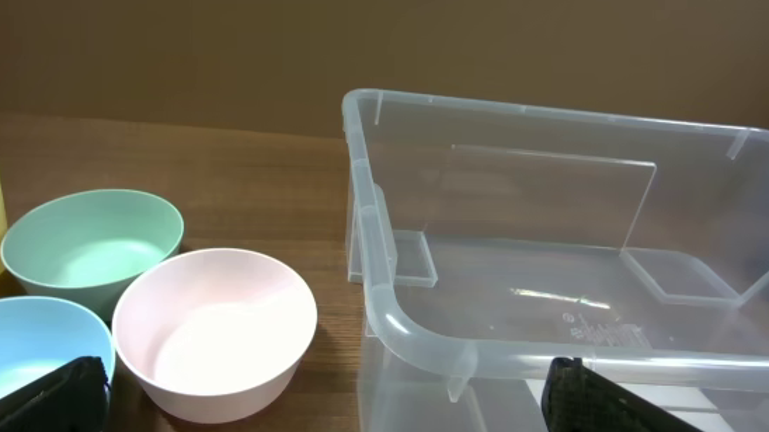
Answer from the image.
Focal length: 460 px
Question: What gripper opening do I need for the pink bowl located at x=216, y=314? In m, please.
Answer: 0.116

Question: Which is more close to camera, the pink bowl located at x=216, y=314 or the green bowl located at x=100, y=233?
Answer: pink bowl

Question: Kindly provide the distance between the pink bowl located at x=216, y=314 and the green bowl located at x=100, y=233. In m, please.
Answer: 0.134

